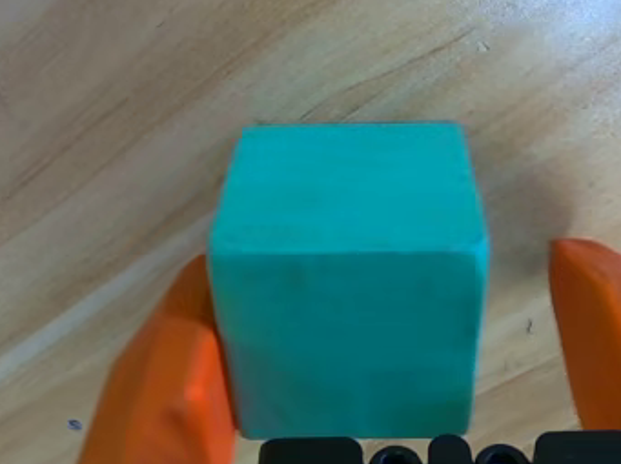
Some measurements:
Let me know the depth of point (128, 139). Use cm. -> 13.9cm
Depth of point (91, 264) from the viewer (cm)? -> 15.6cm
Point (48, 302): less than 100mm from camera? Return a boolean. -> false
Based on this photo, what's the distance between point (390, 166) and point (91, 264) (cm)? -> 7.3cm
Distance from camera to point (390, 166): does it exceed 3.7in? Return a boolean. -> true
